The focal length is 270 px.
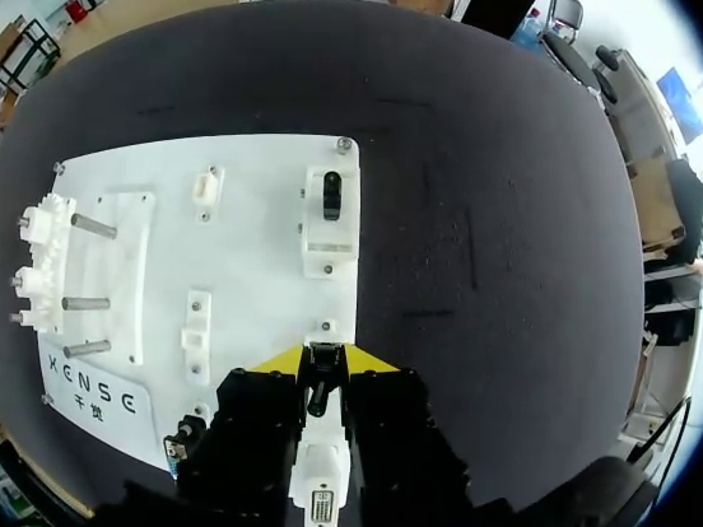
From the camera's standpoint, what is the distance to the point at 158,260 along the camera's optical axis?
14.1cm

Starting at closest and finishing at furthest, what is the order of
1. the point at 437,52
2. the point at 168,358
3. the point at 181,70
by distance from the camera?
1. the point at 168,358
2. the point at 181,70
3. the point at 437,52

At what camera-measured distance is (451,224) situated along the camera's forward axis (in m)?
0.177

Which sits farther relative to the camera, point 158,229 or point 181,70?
point 181,70

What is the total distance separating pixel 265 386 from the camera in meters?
0.075

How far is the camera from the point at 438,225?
175mm

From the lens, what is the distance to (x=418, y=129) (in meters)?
0.183

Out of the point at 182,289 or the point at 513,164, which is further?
the point at 513,164

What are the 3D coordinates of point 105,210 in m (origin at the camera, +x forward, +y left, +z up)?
(0.133, 0.180, 0.037)

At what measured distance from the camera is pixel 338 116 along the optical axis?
0.176m

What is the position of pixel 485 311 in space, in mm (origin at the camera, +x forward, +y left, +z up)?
(173, -96, -35)

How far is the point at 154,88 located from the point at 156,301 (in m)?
0.197

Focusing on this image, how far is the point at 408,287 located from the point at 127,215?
19.6 cm

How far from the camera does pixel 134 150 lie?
14.5 centimetres

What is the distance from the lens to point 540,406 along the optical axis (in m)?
0.172

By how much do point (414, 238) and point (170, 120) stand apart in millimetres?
212

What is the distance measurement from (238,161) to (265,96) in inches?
2.55
